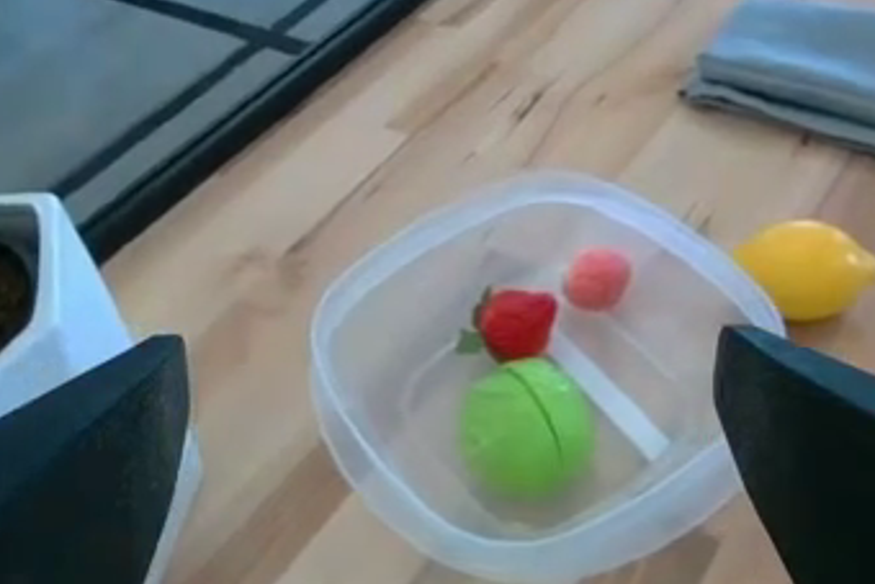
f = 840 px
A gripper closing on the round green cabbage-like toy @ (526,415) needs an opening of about 0.049 m.
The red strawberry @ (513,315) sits 0.365 m from the camera.
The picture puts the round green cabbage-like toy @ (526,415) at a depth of 0.310 m.
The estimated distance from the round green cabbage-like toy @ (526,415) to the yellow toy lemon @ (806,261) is 0.143 m.
